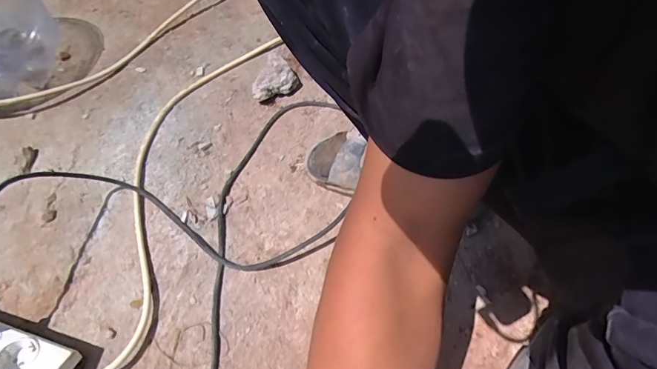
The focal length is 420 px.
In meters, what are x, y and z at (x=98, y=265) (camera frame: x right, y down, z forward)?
(-0.313, 0.110, 0.567)

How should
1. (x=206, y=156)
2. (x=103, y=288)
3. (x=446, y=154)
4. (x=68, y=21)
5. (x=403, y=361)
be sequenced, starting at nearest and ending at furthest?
(x=446, y=154) < (x=403, y=361) < (x=103, y=288) < (x=206, y=156) < (x=68, y=21)

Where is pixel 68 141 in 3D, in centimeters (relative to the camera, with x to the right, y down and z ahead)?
(-43.1, -7.1, 69.0)

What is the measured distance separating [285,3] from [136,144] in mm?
495

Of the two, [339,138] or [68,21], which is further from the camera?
[68,21]

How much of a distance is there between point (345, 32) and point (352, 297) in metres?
0.159

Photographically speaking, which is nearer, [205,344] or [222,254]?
[205,344]

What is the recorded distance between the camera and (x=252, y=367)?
0.497 meters

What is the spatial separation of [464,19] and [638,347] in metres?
0.140

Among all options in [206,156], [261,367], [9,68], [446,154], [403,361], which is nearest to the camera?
[446,154]

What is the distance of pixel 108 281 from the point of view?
556 millimetres

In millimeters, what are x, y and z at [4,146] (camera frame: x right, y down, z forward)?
(-530, -62, 680)

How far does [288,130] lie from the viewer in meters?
0.691

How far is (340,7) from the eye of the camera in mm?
247

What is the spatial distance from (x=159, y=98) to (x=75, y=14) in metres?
0.348

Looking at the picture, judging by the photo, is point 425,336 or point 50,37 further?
point 50,37

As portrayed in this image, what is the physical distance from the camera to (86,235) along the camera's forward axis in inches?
23.37

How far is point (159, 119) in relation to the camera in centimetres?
69.9

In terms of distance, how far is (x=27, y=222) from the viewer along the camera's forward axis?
0.607 meters

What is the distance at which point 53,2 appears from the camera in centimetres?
86.3

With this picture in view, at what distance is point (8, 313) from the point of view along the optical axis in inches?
21.14

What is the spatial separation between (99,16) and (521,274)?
3.014ft

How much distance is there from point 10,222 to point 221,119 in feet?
1.127
